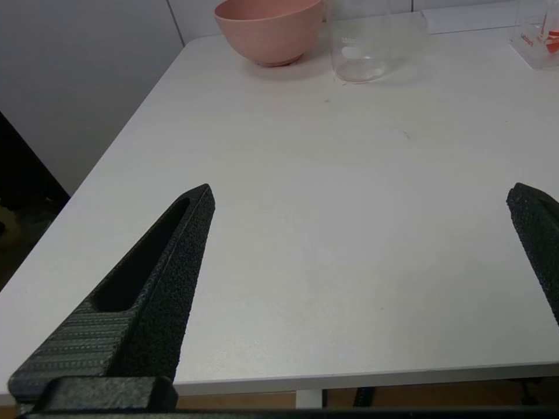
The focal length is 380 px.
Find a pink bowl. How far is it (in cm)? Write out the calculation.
Location: (271, 28)
Edge pixels: (223, 33), (318, 33)
Size in pixels = 318 - 223 = 95 px
Actual size ≈ 12.3 cm
Depth = focal length * actual size / size in pixels = 380 * 12.3 / 95 = 49.2 cm
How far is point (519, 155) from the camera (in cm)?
32.3
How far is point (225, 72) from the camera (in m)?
0.506
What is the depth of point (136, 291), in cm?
8.1
